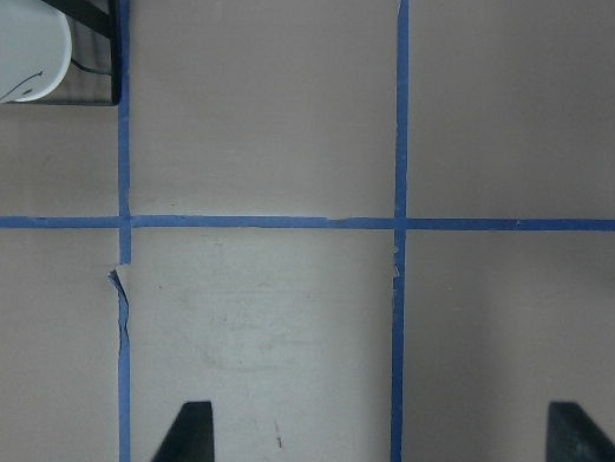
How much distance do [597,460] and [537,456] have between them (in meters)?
0.411

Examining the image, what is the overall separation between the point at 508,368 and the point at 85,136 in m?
0.420

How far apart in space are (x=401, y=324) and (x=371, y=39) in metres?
0.247

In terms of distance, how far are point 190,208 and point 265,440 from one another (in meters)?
0.215

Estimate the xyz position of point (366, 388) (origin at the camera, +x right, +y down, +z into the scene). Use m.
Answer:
(0.052, 0.138, 0.482)

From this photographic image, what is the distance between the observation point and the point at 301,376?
0.485 meters

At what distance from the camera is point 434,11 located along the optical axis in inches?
18.04

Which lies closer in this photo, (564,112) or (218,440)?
(564,112)

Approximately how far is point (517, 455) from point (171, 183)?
385mm

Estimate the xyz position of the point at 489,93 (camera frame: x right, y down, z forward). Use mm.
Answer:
(155, -117, 459)

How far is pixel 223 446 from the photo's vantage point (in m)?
0.494

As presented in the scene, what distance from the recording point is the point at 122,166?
0.486m

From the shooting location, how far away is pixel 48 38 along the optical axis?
38.5 cm

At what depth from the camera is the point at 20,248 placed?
0.497 meters

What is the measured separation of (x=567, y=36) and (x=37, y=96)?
1.403 feet

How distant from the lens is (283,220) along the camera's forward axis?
47.8 cm

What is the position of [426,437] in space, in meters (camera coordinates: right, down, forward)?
(0.105, 0.181, 0.481)

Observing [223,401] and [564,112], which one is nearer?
[564,112]

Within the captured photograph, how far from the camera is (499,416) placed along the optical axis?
0.475 meters

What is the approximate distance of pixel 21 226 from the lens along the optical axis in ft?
1.625
